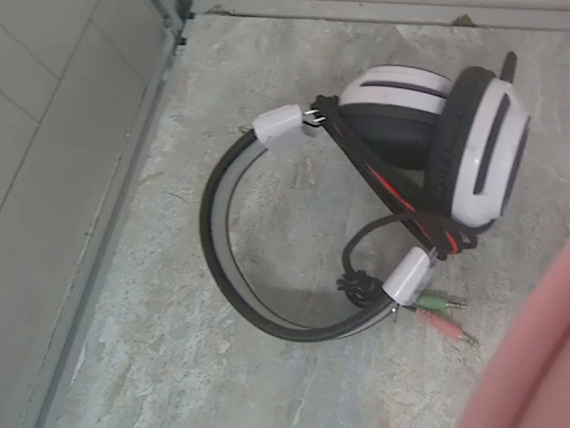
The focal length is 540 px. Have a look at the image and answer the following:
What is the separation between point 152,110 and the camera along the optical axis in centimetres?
55.2

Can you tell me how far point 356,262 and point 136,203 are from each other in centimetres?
18.6

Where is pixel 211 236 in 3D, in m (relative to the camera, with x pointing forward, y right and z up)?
(0.386, -0.044, -0.013)

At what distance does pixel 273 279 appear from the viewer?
0.41 meters

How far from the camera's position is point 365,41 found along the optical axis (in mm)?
470

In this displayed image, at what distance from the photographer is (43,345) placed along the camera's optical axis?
0.50 meters

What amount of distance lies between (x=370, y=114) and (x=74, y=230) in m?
0.29

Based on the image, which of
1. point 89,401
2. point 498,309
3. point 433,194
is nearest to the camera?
point 433,194

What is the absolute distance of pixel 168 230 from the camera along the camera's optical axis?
45.5 cm

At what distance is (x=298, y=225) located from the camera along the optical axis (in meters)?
0.42

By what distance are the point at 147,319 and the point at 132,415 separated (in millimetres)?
60

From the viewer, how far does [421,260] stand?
1.081 ft

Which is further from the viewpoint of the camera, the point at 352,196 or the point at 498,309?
the point at 352,196

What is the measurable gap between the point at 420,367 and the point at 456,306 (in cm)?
4.6

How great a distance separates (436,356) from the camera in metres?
0.36

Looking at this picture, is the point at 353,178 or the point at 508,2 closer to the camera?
the point at 353,178

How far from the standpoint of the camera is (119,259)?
0.46 m

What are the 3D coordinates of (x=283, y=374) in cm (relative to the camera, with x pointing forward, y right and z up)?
(38.8, 0.4, -10.2)

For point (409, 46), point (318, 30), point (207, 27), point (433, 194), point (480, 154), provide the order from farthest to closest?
point (207, 27) → point (318, 30) → point (409, 46) → point (433, 194) → point (480, 154)

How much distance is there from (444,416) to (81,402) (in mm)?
247

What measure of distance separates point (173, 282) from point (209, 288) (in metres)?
0.03

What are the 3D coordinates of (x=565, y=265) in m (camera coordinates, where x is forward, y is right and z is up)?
(0.065, 0.037, -0.007)

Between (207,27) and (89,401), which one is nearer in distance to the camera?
(89,401)
